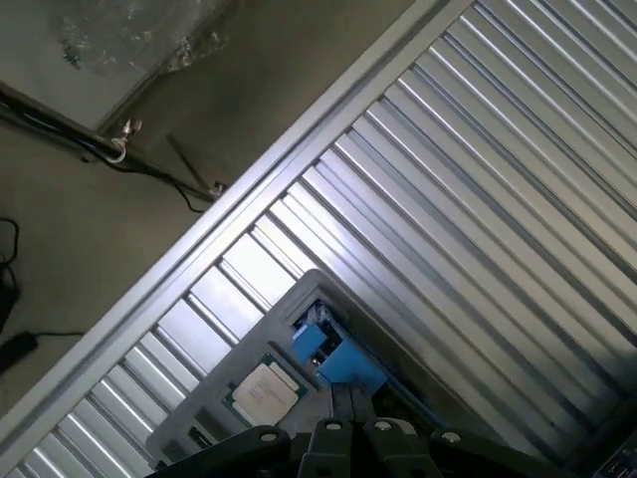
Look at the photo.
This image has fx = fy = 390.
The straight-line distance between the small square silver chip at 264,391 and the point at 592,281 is 28.8 cm.
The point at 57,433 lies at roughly 32.8 cm from the camera.
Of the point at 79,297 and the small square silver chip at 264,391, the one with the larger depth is the point at 79,297.
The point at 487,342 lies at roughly 32.6 cm from the camera.
